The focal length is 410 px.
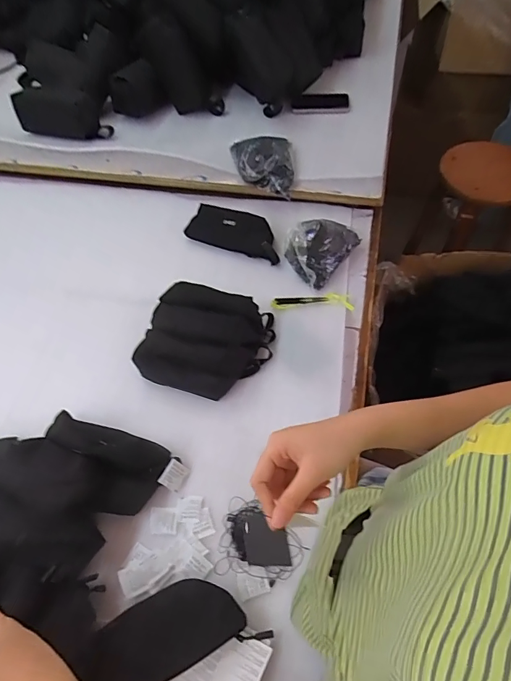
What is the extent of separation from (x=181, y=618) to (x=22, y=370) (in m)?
0.57

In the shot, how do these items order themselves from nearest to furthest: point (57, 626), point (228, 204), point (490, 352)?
1. point (57, 626)
2. point (228, 204)
3. point (490, 352)

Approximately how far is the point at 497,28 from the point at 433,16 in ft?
0.75

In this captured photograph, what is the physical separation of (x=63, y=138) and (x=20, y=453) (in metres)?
0.80

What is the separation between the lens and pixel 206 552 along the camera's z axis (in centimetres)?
56.1

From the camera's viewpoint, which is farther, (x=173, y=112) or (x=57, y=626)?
(x=173, y=112)

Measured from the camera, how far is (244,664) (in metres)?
0.47

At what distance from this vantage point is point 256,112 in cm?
112.4

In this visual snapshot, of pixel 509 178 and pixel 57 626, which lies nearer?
pixel 57 626

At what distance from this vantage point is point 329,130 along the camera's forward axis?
116.2cm

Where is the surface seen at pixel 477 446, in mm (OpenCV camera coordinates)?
(150, 72, 264)

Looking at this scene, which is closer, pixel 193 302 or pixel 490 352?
pixel 193 302

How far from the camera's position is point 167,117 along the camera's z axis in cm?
112.2

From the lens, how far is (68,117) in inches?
41.63

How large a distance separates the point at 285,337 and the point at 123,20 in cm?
102.6

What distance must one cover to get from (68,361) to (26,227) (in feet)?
1.17

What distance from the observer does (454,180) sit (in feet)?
4.29

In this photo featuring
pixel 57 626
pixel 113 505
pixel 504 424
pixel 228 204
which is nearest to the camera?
pixel 504 424

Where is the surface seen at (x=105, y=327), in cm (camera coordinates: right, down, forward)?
(-29.7, -2.1, 84.6)

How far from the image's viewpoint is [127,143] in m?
1.06

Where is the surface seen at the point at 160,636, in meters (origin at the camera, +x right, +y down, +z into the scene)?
(-0.121, 0.377, 0.487)

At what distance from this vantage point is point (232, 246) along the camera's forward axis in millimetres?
906

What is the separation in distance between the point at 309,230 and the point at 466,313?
0.56 metres
